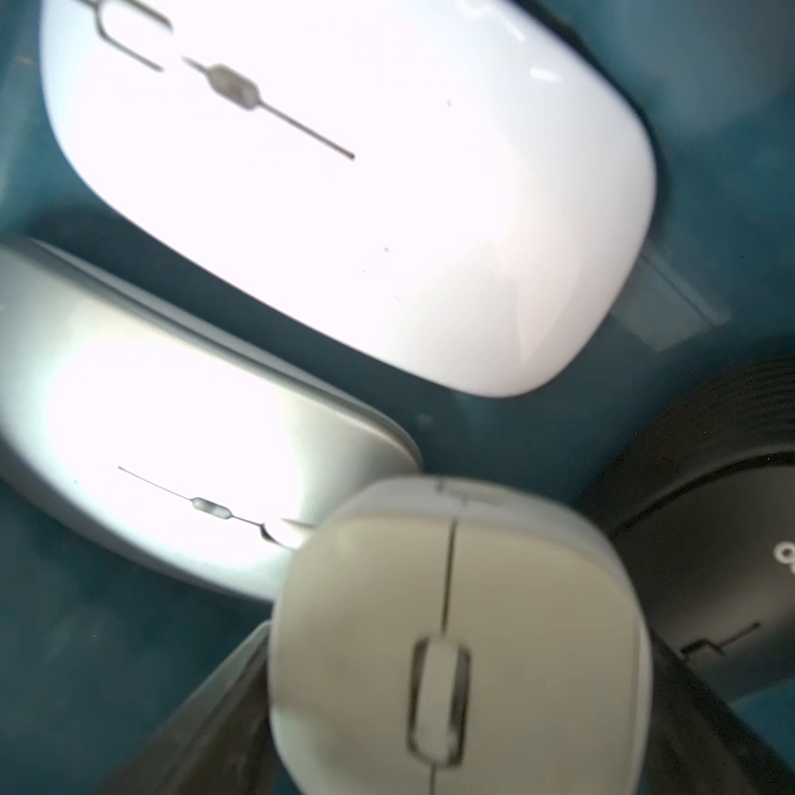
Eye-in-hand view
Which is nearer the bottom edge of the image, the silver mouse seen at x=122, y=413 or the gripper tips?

the gripper tips

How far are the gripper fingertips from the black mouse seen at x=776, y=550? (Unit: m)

0.065

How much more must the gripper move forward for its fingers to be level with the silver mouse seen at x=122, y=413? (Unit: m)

0.015

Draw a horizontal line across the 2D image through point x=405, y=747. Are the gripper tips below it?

no

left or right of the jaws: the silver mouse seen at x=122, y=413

left

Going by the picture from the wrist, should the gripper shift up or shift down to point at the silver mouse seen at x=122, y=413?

up

